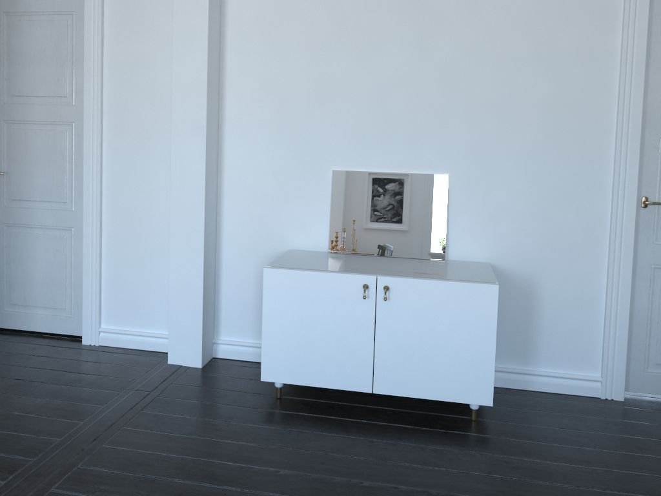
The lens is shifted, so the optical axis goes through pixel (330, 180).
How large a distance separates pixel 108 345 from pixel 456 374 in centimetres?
232

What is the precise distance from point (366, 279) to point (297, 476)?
96cm

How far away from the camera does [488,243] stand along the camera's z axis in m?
3.33

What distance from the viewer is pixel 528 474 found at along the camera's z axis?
2.45m

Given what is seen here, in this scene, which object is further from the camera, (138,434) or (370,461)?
(138,434)

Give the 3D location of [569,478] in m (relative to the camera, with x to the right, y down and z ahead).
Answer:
(1.02, 1.27, 2.43)

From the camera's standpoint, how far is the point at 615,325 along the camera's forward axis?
3199 millimetres

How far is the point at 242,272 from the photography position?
362cm

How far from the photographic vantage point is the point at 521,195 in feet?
10.8

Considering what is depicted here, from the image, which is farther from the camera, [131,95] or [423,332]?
[131,95]

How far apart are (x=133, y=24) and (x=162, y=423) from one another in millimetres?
2413

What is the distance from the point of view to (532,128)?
3.25 meters

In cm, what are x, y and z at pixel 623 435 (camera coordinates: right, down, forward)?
(145, 127, 282)

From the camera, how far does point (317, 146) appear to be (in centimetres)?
349

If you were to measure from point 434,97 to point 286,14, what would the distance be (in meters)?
1.03

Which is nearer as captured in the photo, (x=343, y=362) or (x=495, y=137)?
(x=343, y=362)

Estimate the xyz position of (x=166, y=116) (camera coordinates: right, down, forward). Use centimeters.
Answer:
(-105, -41, 366)

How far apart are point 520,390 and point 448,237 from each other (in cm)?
97

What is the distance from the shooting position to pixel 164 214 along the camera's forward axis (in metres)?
3.70

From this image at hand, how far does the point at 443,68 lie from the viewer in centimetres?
333

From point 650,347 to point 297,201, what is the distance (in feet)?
7.27

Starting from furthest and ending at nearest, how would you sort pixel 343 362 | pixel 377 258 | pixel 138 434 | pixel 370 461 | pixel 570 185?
1. pixel 377 258
2. pixel 570 185
3. pixel 343 362
4. pixel 138 434
5. pixel 370 461

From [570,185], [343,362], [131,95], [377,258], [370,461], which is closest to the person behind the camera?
[370,461]
